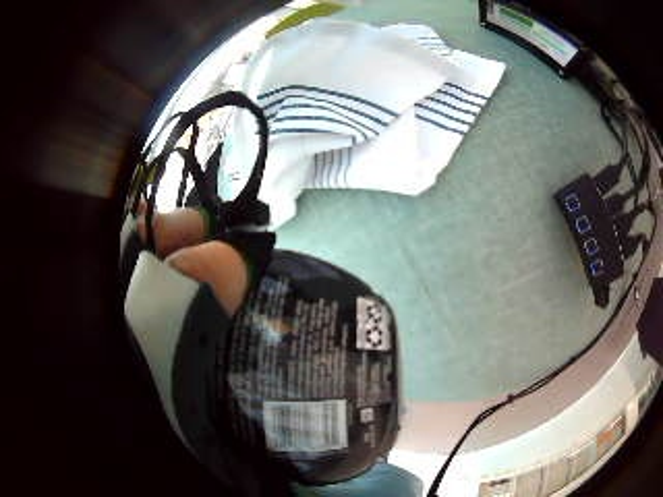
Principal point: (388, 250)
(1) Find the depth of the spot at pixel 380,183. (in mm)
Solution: 129 mm
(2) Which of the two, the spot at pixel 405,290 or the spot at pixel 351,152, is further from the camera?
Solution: the spot at pixel 405,290
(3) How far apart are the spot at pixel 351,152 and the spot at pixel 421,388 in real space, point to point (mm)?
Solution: 325 mm
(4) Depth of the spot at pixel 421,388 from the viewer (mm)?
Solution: 203 mm
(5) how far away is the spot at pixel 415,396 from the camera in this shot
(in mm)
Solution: 214 mm
